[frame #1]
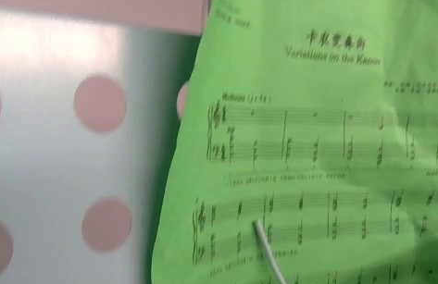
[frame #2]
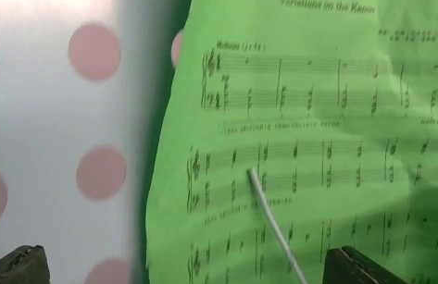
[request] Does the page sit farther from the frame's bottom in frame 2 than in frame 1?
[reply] Yes
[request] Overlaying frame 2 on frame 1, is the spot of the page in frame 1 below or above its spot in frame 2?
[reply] Below
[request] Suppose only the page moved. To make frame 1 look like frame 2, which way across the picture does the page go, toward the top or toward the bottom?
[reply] Toward the top
